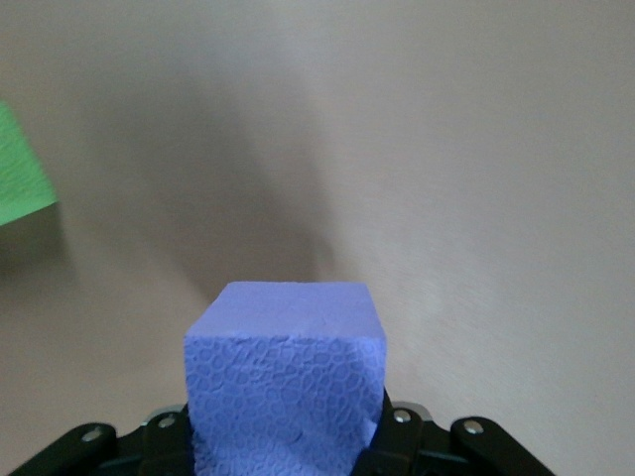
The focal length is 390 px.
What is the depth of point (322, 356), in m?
0.108
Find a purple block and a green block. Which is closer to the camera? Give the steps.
Purple block: pixel (285, 357), depth: about 10.8 cm
Green block: pixel (27, 192), depth: about 22.0 cm
Comparison: 10.8 < 22.0
Closer: purple block
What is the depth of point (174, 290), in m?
0.226
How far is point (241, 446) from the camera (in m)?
0.112
